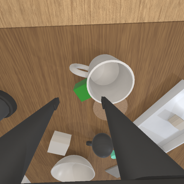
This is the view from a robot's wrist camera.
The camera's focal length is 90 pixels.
1. Please tell me the depth of the point at 113,44 as seen from the camera. Roughly is fine.
Somewhere near 0.20 metres.
2. So how far away from us is the cylinder at 113,154 in this picture? Roughly is fine.
The camera is 0.36 metres from the cylinder at 113,154.
3. Which has more distance from the camera: the point at 69,31 or the ball at 102,145?
It's the ball at 102,145.
4. Which lies at a shorter distance from the camera: the mug at 106,78 or the plug at 89,143?
The mug, it seems.
